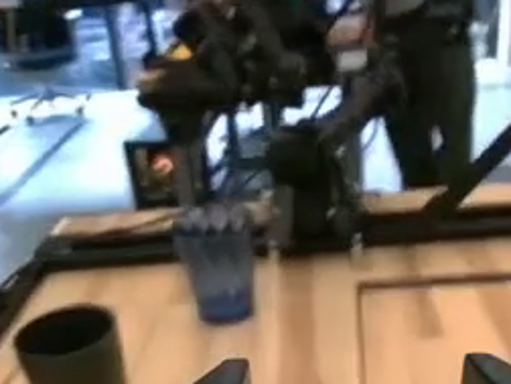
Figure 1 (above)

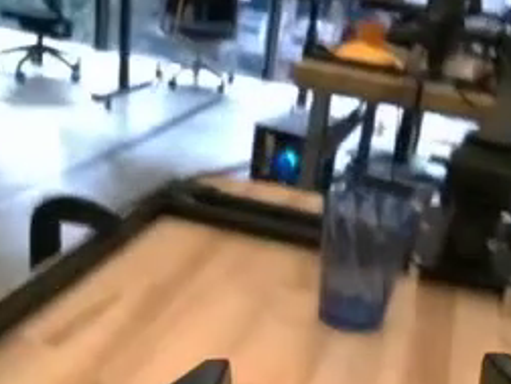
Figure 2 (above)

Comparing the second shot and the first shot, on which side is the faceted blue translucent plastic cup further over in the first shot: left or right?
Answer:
left
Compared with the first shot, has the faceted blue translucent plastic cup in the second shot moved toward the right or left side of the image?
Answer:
right
